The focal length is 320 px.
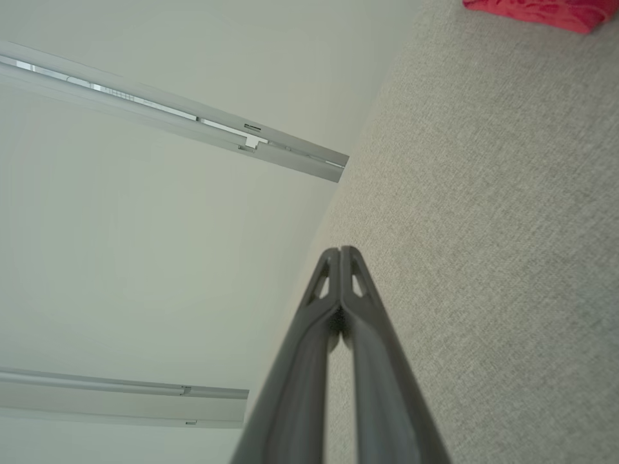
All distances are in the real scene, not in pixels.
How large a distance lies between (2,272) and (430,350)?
1089 millimetres

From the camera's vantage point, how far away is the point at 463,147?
7.77 inches

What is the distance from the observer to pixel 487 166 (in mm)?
175

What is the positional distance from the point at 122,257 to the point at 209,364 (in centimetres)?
53.4

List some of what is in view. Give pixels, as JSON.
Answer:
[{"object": "garment", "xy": [538, 11]}]

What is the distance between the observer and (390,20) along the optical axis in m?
0.60

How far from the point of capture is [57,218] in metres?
0.77

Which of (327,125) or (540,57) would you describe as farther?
(327,125)

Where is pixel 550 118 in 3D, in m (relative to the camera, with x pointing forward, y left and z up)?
(0.144, -0.116, 0.055)

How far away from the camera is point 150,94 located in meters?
0.65

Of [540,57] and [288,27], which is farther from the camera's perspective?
[288,27]

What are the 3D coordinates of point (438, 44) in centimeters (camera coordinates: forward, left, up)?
(26.1, -10.9, 16.0)

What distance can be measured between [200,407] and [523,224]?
55.08 inches

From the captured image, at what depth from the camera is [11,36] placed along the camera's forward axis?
22.08 inches

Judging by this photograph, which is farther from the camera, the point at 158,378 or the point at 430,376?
the point at 158,378

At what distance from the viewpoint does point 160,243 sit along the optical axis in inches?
33.61

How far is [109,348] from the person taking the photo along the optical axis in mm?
1056

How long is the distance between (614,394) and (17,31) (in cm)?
87.3
